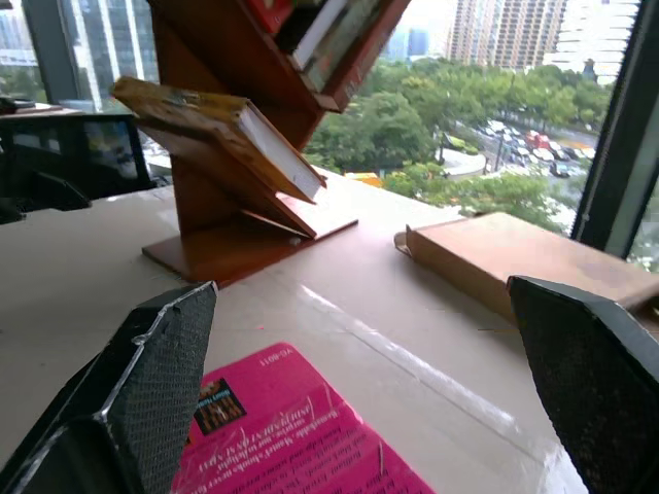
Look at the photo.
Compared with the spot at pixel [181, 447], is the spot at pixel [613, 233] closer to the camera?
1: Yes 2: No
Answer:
2
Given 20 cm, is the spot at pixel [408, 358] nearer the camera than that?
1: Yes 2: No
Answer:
2
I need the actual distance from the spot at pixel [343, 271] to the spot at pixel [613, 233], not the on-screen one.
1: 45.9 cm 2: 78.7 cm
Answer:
1
